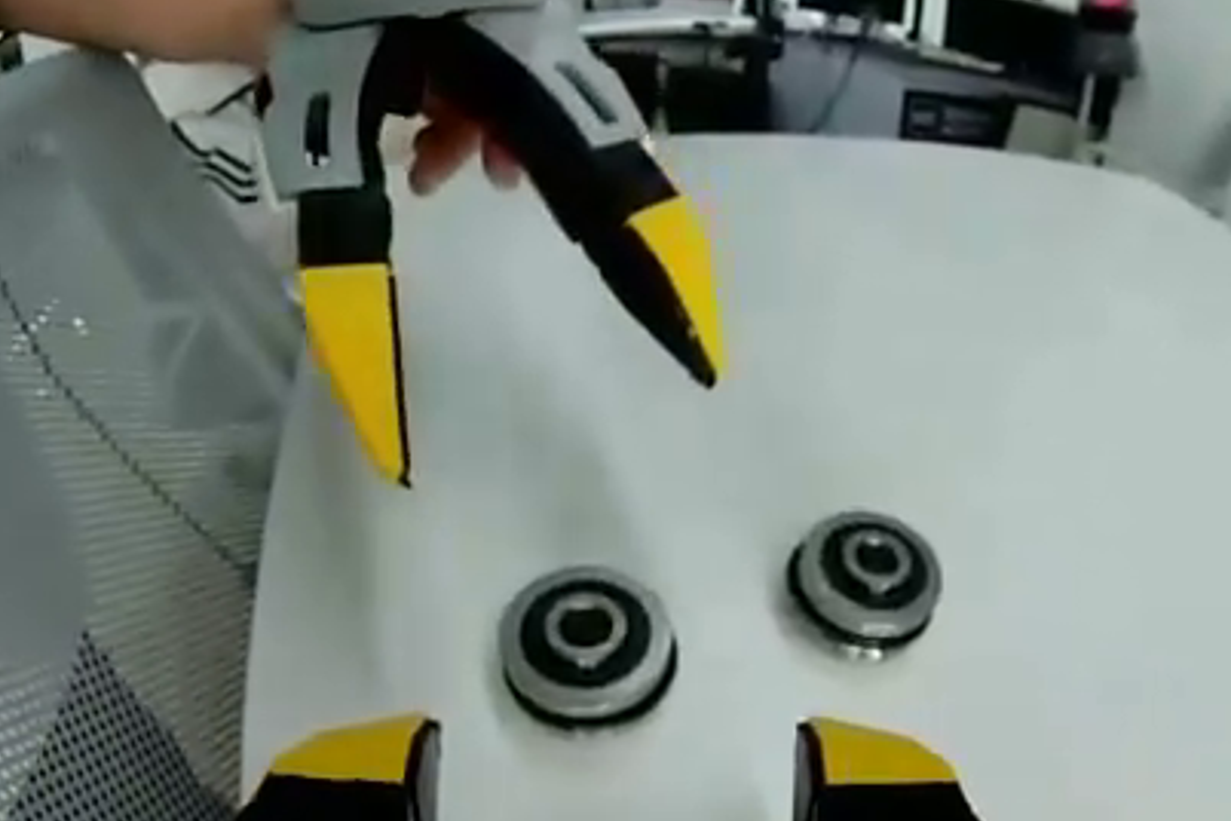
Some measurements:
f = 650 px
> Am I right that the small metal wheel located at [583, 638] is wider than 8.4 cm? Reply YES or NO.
NO
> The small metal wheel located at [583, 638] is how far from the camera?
about 14.6 cm
